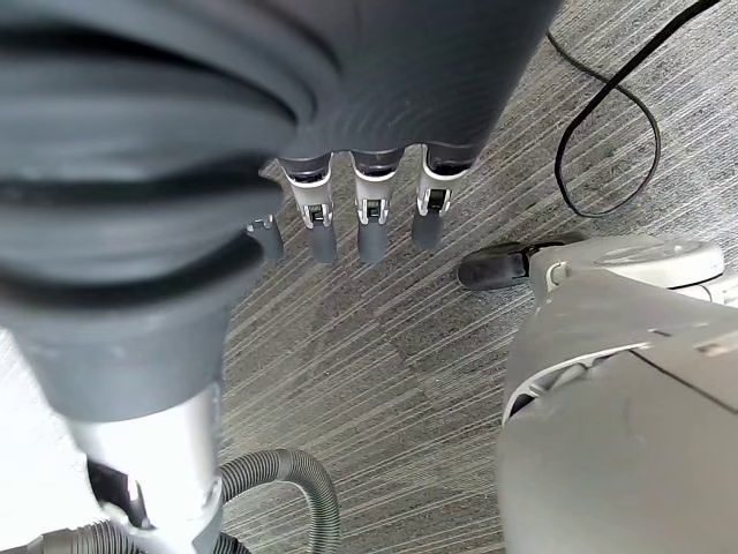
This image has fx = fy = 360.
In terms of distance from the camera, does the surface at (383, 294) exceed the surface at (581, 203)? Reply YES or NO.
Answer: YES
I need to know which is nearer the camera, the surface at (546, 514) or the surface at (428, 328).
Answer: The surface at (546, 514)
the surface at (671, 87) vs the surface at (481, 134), which is further away
Answer: The surface at (671, 87)
What distance separates the surface at (671, 357) from the camera?
Answer: 102 millimeters
Find the distance between the surface at (671, 357) and the surface at (671, 87).
Answer: 567 millimeters
